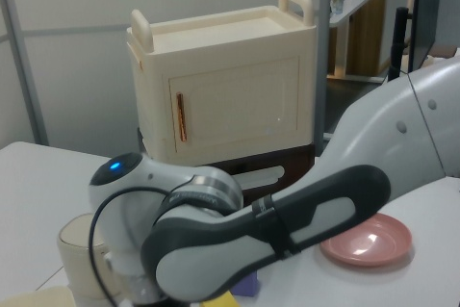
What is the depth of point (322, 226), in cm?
56.2
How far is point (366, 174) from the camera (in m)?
0.540
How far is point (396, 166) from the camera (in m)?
0.552
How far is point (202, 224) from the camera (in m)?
0.587
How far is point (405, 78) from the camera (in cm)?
57.1
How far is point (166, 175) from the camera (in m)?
0.663
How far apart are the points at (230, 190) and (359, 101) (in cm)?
16.8
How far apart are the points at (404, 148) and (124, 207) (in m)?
0.299
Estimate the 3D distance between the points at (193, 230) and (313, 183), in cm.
12.3
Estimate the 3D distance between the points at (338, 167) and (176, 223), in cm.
16.7
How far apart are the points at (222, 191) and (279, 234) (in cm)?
11.2
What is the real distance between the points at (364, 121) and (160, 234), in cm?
22.7
